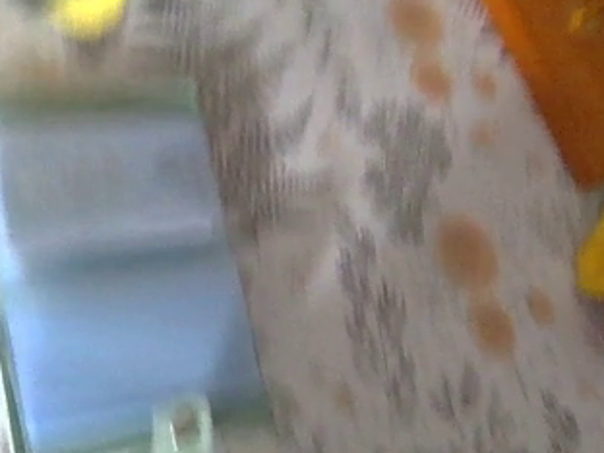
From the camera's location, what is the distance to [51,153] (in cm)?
31.1

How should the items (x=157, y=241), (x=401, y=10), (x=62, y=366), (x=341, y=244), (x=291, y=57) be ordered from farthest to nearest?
1. (x=401, y=10)
2. (x=291, y=57)
3. (x=341, y=244)
4. (x=157, y=241)
5. (x=62, y=366)

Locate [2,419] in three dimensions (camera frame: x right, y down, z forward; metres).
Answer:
(-0.112, 0.072, 0.280)

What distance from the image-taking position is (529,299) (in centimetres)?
41.4

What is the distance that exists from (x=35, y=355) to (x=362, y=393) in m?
0.147

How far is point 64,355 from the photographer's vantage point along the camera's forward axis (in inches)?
11.31

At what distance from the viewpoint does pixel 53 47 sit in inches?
13.52

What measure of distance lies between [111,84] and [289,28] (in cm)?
10.9

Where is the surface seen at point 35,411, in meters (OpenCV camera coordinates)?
(-0.098, 0.068, 0.276)

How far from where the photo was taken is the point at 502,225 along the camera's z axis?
42.4 centimetres

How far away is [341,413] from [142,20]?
21.1 cm

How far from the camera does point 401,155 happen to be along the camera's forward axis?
1.346 ft

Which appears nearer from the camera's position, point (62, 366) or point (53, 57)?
point (62, 366)

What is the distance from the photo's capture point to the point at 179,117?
13.60 inches

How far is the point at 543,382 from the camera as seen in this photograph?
397 millimetres

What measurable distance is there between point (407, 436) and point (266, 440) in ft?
0.232

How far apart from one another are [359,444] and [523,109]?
239 mm

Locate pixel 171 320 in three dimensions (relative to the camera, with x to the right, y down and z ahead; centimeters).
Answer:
(-5.4, 3.8, 31.0)

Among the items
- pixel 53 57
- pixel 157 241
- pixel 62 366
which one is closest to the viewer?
pixel 62 366

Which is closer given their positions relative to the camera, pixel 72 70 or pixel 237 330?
pixel 237 330

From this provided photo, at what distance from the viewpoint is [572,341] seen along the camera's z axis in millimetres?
416

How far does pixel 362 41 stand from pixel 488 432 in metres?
0.221

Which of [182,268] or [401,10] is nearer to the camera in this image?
[182,268]
